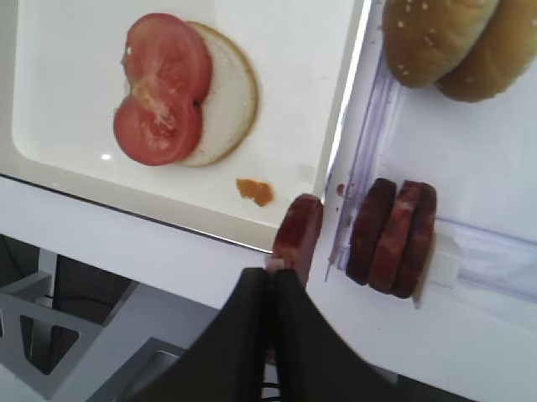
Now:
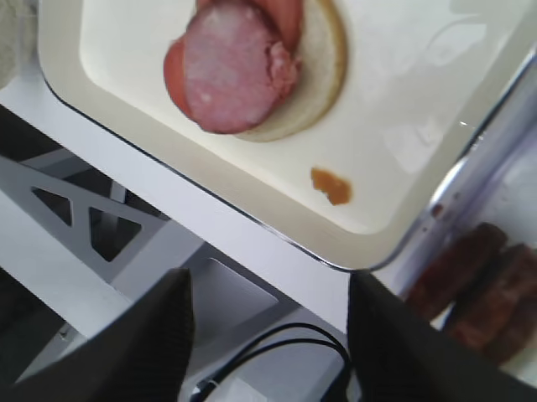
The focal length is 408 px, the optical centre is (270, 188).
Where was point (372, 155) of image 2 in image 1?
[281, 156]
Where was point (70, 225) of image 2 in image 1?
[1, 335]
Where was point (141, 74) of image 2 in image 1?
[77, 141]
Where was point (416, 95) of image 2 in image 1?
[301, 101]
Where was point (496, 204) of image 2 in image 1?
[379, 169]
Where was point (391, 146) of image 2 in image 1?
[293, 145]
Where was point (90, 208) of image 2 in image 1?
[21, 317]
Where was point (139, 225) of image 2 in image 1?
[76, 333]
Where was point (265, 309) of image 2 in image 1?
hidden
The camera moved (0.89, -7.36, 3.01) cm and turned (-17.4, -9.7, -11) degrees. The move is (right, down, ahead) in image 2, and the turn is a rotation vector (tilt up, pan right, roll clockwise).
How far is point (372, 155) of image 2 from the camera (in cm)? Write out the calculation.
In image 1: (281, 156)
Lens distortion: small
With the camera's turn undone = (281, 156) rotated by (17.4, 9.7, 11) degrees = (374, 33)
Shift in y = 33 − 155 = -122 px
Pixels from centre = 33 − 188 = -155 px
Depth = (focal length × move down − pixels from centre × move ahead) / shift = (408 × (-7.36) − (-155) × 3.01) / (-122) = (-3002.88 − (-466.55)) / (-122) = -2536.33 / (-122) = 20.8 cm
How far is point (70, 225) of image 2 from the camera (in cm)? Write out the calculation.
In image 1: (1, 335)
Lens distortion: small
With the camera's turn undone = (1, 335) rotated by (17.4, 9.7, 11) degrees = (91, 159)
Shift in y = 159 − 225 = -66 px
Pixels from centre = 159 − 188 = -29 px
Depth = (focal length × move down − pixels from centre × move ahead) / shift = (408 × (-7.36) − (-29) × 3.01) / (-66) = (-3002.88 − (-87.29)) / (-66) = -2915.59 / (-66) = 44.2 cm
